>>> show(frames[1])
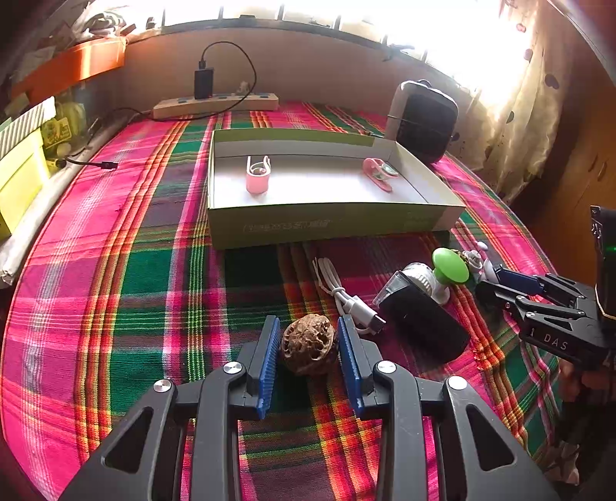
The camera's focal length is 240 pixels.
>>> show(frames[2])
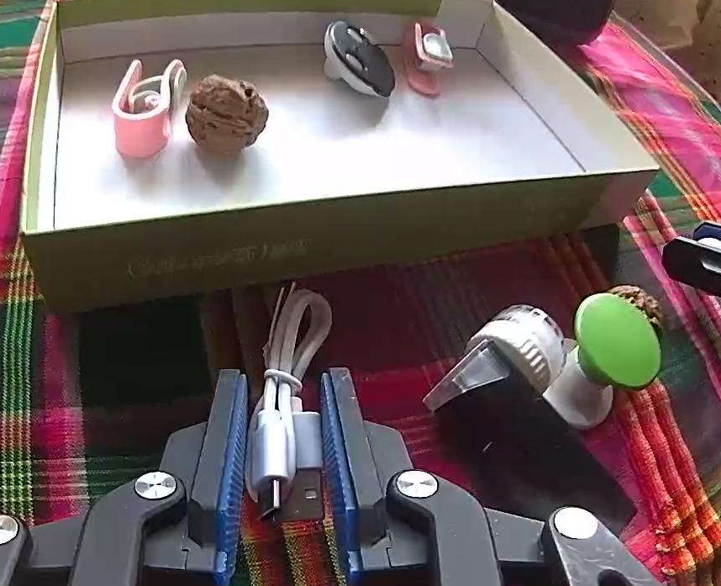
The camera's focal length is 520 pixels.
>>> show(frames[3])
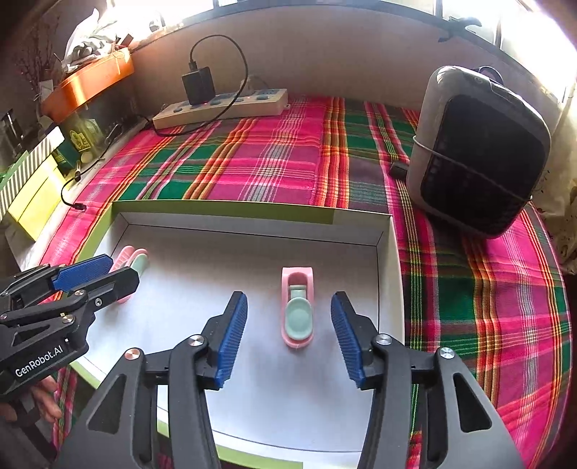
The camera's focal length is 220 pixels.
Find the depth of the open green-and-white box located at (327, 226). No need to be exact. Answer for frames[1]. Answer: I'd say 17 centimeters.
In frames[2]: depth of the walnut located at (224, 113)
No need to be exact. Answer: The walnut located at (224, 113) sits about 17 centimeters away.
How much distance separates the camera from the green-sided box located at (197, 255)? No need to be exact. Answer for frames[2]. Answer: The green-sided box located at (197, 255) sits about 14 centimeters away.
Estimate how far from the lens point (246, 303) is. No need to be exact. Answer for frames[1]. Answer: Maybe 14 centimeters.
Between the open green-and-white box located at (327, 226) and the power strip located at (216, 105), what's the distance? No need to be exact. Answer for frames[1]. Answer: Looks like 39 centimeters.
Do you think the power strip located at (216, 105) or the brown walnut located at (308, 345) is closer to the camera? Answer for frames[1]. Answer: the brown walnut
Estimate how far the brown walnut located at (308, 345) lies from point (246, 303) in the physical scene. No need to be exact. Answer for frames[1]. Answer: My estimate is 5 centimeters.
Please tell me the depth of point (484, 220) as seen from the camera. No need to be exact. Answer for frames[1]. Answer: I'd estimate 28 centimeters.
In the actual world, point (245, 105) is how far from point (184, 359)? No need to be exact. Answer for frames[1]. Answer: My estimate is 46 centimeters.
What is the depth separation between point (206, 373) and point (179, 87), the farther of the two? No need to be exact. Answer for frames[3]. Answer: Around 30 centimeters, I think.
